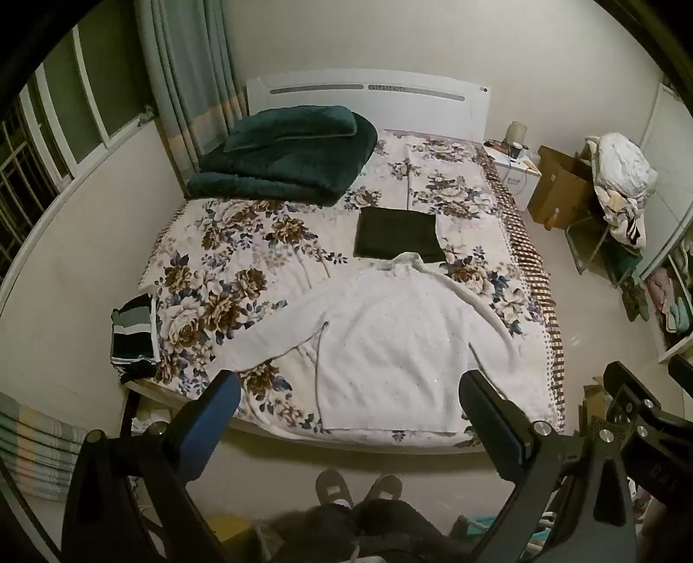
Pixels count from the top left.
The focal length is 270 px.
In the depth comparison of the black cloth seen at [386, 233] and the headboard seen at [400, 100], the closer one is the black cloth.
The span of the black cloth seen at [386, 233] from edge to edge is 29.5 centimetres.
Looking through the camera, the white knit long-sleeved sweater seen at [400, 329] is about 75.4 centimetres away.
